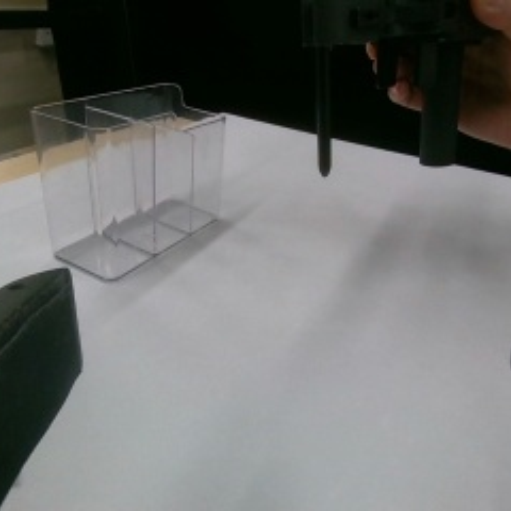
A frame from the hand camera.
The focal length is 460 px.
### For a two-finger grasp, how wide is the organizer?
Roughly 12.9 centimetres.

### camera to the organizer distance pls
Roughly 26.8 centimetres.

